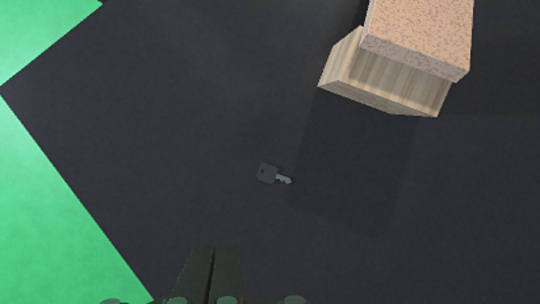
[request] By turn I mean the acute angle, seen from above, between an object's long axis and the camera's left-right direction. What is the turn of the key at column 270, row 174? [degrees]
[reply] 20 degrees.
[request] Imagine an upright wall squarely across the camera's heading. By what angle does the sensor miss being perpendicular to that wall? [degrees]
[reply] 7 degrees.
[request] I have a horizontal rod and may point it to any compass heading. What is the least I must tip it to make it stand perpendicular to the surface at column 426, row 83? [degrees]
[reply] 90 degrees.
